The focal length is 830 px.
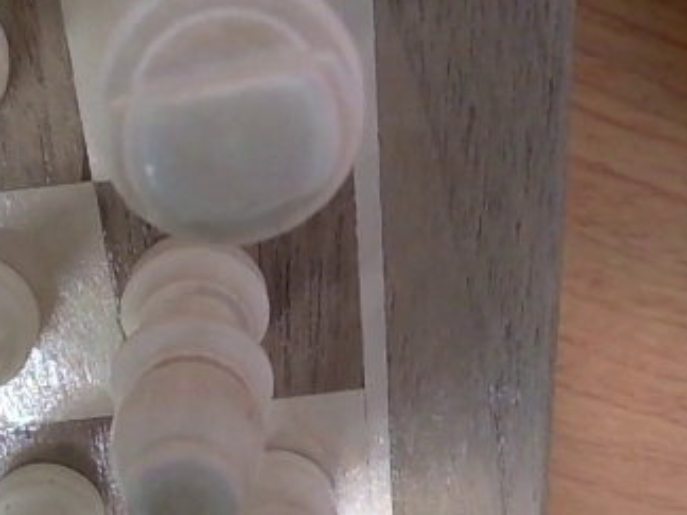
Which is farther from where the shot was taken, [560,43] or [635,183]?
[635,183]

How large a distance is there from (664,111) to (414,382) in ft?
0.184

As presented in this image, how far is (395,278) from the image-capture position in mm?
103

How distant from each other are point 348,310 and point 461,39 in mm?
34

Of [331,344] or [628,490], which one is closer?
[331,344]

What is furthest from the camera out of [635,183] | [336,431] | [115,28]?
[635,183]

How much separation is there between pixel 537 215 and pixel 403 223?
0.054ft

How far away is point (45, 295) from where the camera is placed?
0.320 ft

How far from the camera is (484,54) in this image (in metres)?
0.096

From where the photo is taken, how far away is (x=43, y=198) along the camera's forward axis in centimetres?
9.4

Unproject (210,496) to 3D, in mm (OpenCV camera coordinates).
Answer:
(-10, 18, 62)

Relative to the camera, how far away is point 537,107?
0.099 meters

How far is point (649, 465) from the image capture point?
14.8 cm

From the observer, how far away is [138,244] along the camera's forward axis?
97mm

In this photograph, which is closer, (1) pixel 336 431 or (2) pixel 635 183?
(1) pixel 336 431

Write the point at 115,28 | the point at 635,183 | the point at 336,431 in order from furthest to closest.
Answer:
the point at 635,183 → the point at 336,431 → the point at 115,28

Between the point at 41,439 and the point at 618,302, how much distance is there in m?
0.091

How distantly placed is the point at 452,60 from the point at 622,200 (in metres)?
0.048

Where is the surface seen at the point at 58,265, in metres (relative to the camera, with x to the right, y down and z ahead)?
(-0.034, 0.001, 0.097)

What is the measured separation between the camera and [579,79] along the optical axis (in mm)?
124

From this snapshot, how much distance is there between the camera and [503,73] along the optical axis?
0.318ft

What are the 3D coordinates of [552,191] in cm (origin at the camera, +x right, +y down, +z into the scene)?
(2.5, -0.8, 10.2)
